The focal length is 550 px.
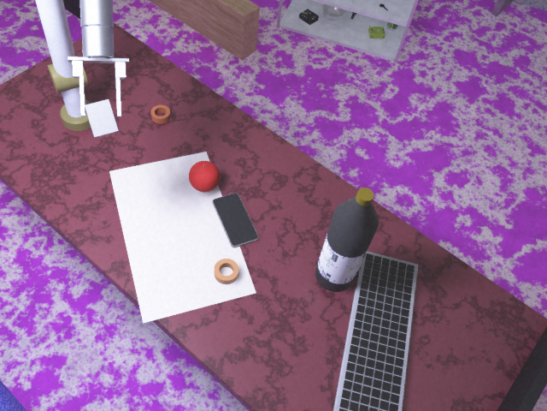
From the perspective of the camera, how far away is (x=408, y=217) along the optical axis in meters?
2.390

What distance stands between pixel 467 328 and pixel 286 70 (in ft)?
6.304

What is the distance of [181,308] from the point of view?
1.183m

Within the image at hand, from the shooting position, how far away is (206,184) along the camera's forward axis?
51.83 inches

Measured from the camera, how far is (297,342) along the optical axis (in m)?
1.166

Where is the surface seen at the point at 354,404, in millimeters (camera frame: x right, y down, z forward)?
(157, 388, 1087)

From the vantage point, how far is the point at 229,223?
1310mm

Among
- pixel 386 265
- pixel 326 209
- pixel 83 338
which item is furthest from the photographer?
pixel 83 338

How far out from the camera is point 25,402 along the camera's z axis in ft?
5.934

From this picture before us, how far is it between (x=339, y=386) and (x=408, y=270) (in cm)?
32.2

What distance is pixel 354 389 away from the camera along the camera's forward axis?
3.624 feet

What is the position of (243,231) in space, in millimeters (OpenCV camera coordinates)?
(-71, 61, 1300)

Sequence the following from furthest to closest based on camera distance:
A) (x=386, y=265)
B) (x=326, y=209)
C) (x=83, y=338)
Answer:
(x=83, y=338)
(x=326, y=209)
(x=386, y=265)

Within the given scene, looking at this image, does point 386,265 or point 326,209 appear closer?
point 386,265

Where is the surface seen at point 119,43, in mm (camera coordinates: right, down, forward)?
(-465, -488, 1650)

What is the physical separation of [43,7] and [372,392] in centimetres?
102.0

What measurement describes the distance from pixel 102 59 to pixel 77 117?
1.522 ft

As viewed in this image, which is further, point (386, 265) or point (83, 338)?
point (83, 338)

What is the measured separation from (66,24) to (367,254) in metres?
0.840

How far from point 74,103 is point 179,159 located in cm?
29.9

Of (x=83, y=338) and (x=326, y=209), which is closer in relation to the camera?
(x=326, y=209)

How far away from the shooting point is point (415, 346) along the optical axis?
1187 mm

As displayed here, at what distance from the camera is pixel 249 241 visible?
1.287 meters
